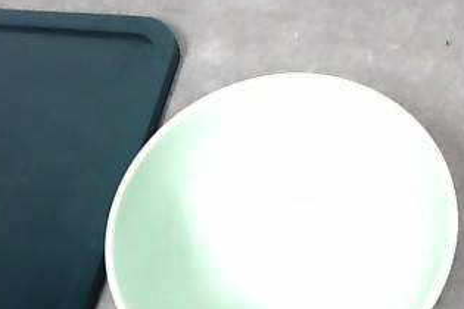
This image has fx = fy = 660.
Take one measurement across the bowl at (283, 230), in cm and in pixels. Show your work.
Physical size ~ 13.9 cm
Opposite edges: (106, 236), (457, 236)
Apparent size = 457 - 106 = 351 px
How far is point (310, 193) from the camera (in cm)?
32.0
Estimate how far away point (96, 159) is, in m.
0.34
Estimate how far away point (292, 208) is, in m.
0.32
